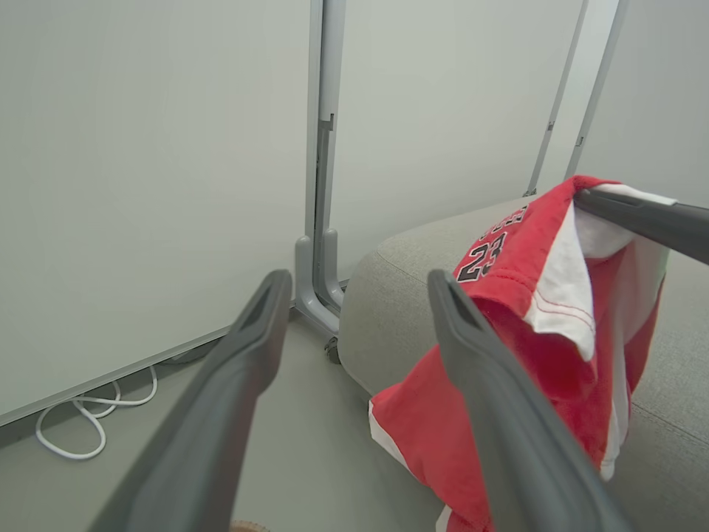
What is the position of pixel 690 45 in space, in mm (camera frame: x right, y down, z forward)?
(1014, -666, 973)

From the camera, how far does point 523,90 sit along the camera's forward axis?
1.147 m

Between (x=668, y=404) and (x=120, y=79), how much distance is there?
73.5cm

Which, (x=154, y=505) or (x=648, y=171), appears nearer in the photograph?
(x=154, y=505)

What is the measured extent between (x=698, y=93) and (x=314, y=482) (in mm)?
1470

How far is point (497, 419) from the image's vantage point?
6.3cm

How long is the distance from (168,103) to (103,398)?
547 millimetres

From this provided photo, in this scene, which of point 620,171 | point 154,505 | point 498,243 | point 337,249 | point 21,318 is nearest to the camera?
point 154,505

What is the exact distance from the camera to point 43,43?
0.419 m

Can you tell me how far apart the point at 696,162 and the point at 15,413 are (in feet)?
5.805

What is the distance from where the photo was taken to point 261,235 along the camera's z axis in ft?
2.443

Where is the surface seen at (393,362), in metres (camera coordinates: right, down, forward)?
(0.057, 0.140, 0.527)

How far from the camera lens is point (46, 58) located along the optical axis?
428 millimetres

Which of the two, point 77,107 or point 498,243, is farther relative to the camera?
point 77,107

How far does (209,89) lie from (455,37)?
627mm

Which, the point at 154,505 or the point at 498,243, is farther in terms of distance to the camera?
the point at 498,243

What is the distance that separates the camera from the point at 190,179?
605 millimetres

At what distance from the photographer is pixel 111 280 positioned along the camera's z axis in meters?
0.586

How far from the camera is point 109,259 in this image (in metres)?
0.572

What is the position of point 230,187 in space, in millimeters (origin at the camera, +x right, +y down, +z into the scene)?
(-223, -143, 656)

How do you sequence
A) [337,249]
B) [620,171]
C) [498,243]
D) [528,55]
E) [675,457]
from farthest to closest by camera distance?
1. [620,171]
2. [528,55]
3. [337,249]
4. [675,457]
5. [498,243]

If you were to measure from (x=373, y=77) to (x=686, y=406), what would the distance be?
29.28 inches

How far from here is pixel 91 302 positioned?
0.580 m
